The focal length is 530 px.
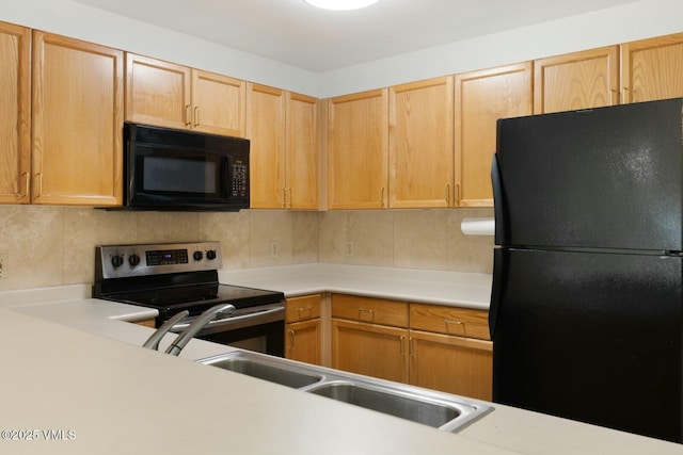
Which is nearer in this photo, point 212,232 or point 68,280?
point 68,280

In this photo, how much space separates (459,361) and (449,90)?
1.49 meters

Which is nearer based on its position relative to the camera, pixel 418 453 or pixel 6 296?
pixel 418 453

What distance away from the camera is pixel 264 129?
3.24m

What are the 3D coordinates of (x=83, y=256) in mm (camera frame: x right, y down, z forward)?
(-1326, 148, 2711)

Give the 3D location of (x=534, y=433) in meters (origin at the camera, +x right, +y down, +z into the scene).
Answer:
(0.32, 0.35, 0.89)

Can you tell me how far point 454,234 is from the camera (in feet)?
10.8

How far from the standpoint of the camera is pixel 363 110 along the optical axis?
3.37 metres

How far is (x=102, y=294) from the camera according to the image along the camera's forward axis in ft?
8.80

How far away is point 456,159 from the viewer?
294 centimetres

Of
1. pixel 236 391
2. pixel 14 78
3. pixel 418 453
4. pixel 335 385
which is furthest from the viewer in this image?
pixel 14 78

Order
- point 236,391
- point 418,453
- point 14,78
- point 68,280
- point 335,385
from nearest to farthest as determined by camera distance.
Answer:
1. point 418,453
2. point 236,391
3. point 335,385
4. point 14,78
5. point 68,280

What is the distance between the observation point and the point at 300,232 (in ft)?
12.8

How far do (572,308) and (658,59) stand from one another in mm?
1335

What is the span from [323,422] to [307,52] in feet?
9.67

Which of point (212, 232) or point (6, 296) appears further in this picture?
point (212, 232)

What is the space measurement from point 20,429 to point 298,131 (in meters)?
3.03

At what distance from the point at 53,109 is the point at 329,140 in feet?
5.57

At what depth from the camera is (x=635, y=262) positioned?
64.2 inches

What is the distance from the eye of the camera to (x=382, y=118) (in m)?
3.27

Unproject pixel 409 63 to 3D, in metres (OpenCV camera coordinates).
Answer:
(0.41, -1.00, 3.21)

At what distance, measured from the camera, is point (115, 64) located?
253cm

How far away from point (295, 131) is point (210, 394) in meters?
2.92
